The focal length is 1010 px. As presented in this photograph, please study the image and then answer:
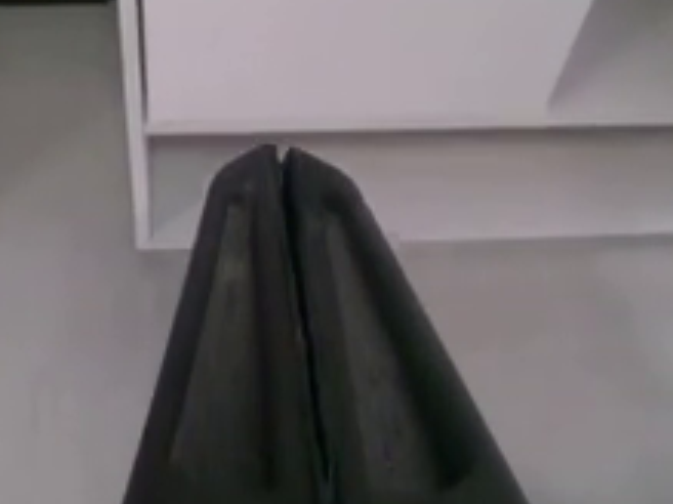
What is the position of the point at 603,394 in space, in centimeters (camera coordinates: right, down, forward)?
(19.2, 10.4, 77.4)

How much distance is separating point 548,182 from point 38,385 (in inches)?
16.65

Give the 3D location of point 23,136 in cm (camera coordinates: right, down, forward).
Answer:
(-26.7, -9.8, 82.8)

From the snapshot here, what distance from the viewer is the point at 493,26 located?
62.6cm

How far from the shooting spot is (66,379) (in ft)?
2.36

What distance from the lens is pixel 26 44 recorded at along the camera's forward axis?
879 mm

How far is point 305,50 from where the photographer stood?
62.0 centimetres

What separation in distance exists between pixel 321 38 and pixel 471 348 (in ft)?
0.92

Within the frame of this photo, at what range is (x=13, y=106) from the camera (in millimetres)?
842

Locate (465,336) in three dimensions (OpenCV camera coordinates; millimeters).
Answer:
(94, 63, 781)

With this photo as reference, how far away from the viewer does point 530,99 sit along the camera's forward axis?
27.07 inches

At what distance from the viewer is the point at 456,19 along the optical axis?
61.9cm

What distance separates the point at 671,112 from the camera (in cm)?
71.5

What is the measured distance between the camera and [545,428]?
75.2 cm
